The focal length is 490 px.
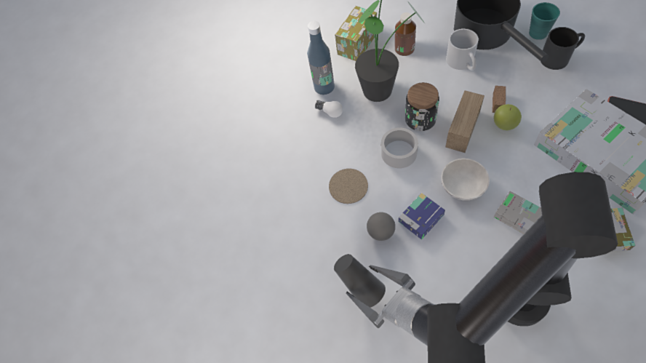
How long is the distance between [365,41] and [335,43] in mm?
104

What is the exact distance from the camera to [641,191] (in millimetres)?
1079

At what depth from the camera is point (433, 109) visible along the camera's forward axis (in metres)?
1.212

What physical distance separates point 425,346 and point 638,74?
36.30 inches

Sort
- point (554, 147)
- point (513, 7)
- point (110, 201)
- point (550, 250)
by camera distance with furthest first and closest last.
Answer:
point (513, 7) > point (110, 201) > point (554, 147) > point (550, 250)

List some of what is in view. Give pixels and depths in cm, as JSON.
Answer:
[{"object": "pot", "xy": [492, 16], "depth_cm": 144.6}, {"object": "box", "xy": [498, 97], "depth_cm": 126.8}, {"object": "bottle", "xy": [319, 61], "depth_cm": 126.5}]

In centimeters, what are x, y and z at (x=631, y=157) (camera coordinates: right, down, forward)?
(70.6, -5.5, 112.0)

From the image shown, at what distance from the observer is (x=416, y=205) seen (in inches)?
45.49

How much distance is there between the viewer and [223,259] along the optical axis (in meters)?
1.177

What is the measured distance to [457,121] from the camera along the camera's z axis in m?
1.208

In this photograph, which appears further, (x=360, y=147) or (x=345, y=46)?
(x=345, y=46)

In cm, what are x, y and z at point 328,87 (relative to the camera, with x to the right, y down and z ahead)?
(1.5, -26.1, 136.1)

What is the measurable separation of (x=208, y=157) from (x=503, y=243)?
779 millimetres

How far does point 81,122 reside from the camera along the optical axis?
143.6 centimetres

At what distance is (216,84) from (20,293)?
746 millimetres

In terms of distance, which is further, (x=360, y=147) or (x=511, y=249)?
(x=360, y=147)

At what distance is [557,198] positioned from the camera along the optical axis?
66.5 cm

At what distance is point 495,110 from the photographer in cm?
127.8
